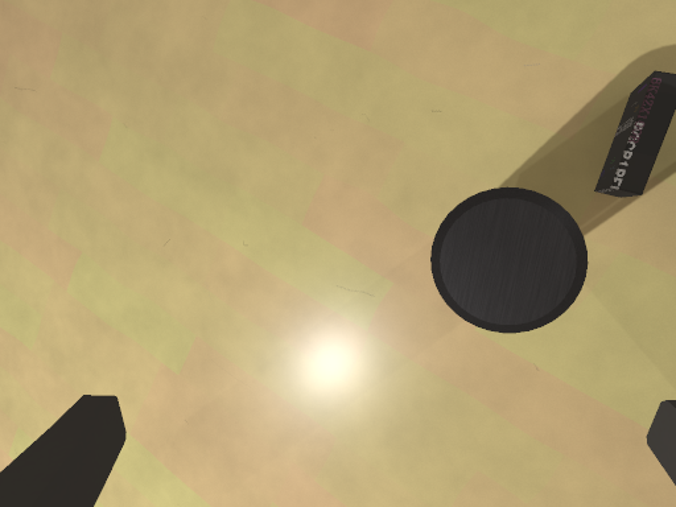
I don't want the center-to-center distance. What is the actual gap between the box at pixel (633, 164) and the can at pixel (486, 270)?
~31mm
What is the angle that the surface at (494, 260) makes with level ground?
~0°
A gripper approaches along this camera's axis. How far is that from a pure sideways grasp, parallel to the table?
~69°
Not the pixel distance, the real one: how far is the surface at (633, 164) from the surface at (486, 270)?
~119mm
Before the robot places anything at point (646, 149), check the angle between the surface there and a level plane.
~0°
